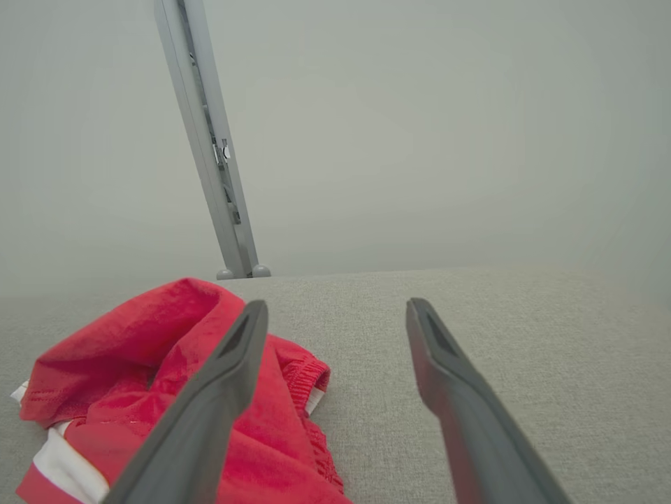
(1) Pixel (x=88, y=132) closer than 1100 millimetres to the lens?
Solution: yep
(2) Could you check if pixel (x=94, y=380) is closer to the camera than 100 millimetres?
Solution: nope
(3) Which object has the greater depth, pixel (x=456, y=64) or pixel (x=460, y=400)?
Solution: pixel (x=456, y=64)
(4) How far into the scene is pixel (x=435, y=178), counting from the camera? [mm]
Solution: Depth: 654 millimetres.
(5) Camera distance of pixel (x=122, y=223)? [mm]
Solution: The depth is 716 millimetres.
